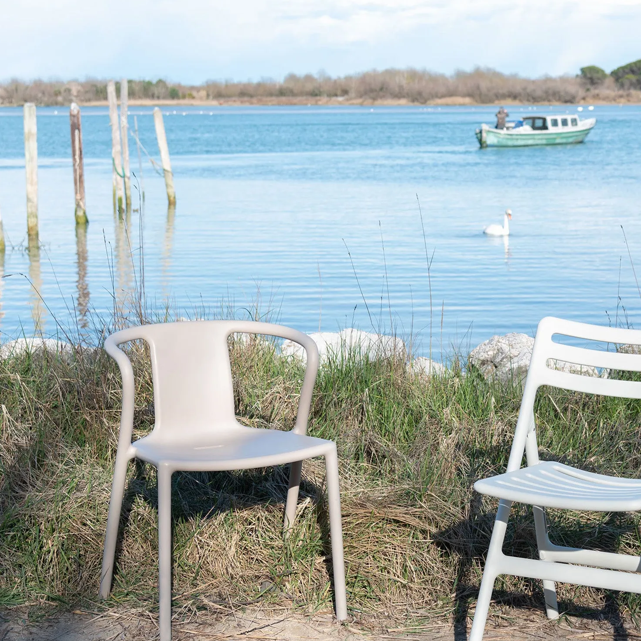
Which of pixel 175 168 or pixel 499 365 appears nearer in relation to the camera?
pixel 499 365

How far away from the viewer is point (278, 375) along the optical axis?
5396mm

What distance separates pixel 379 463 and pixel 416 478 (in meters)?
0.27

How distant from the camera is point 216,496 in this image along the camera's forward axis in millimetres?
4453

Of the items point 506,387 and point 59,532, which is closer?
point 59,532

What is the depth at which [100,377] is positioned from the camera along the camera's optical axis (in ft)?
16.6

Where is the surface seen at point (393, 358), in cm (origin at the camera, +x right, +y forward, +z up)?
(36, 542, -19)

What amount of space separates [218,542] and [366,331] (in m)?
5.71

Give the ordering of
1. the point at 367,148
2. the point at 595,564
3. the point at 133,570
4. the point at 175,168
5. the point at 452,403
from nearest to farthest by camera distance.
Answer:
the point at 595,564
the point at 133,570
the point at 452,403
the point at 175,168
the point at 367,148

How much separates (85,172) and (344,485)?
36990 mm

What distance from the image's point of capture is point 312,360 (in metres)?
3.87

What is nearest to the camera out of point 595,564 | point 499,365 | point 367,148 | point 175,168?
point 595,564

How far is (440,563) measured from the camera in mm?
4112

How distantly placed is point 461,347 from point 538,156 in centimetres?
3838

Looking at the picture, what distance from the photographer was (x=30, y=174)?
1952 centimetres

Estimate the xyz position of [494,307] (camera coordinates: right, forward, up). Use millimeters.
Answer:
(2078, 12924, 154)

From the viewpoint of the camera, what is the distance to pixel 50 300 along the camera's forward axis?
14301mm

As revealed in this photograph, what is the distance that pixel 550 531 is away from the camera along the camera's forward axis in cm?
417

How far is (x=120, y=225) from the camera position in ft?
74.4

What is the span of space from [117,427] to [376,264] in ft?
39.0

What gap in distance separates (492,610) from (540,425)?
1.21 metres

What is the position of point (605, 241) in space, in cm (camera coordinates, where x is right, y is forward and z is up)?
(511, 1933, 142)

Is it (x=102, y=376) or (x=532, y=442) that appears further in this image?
(x=102, y=376)
